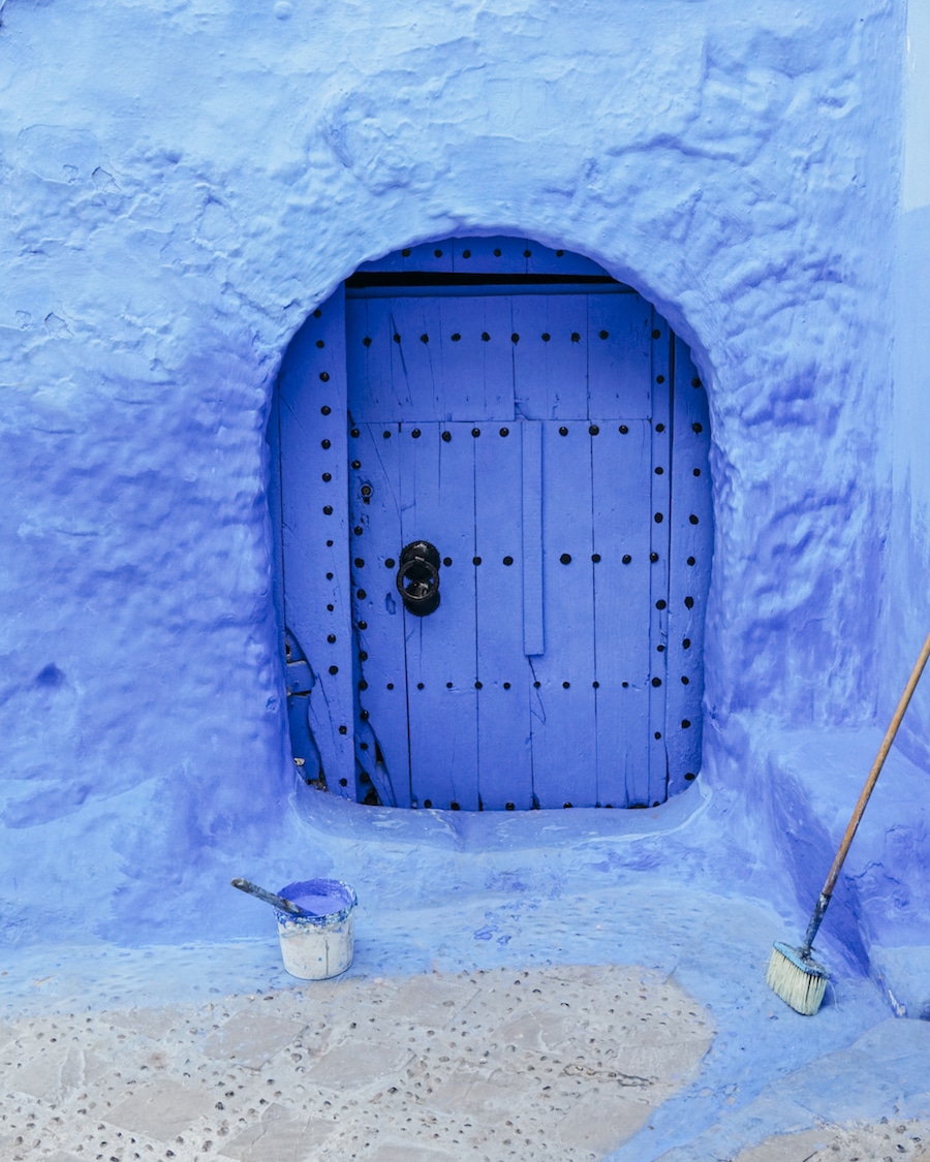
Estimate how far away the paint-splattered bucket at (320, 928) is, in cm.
267.0
